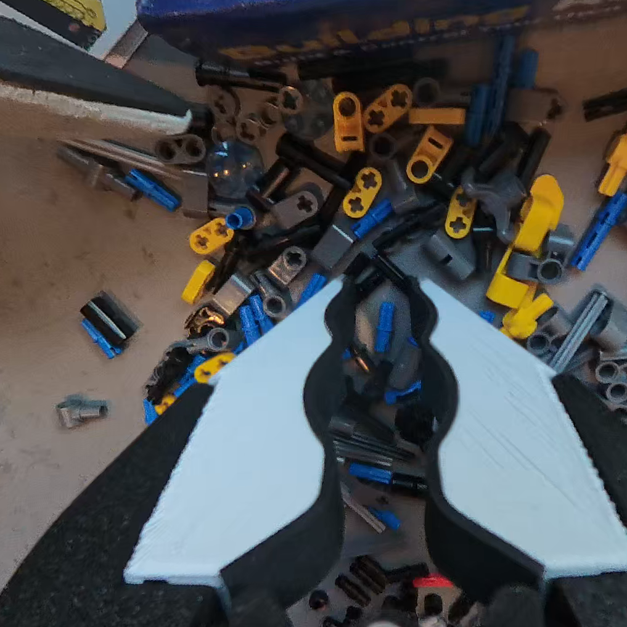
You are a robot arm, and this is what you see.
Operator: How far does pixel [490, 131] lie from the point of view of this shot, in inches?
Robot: 5.2 in
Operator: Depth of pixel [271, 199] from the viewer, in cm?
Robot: 15.2 cm
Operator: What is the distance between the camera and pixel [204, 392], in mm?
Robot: 96 mm
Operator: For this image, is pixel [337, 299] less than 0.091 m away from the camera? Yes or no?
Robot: No
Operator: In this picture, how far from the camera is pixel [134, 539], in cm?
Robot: 7.0 cm
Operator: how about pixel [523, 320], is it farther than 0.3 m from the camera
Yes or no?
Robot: No
